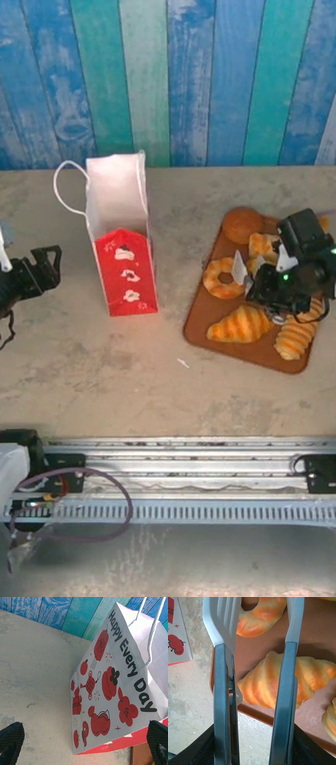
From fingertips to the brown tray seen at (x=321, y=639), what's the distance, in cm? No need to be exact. Roughly 14 cm.
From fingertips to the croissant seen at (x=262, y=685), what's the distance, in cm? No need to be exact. Roughly 8 cm.
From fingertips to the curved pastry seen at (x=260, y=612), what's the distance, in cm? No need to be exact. Roughly 14 cm.
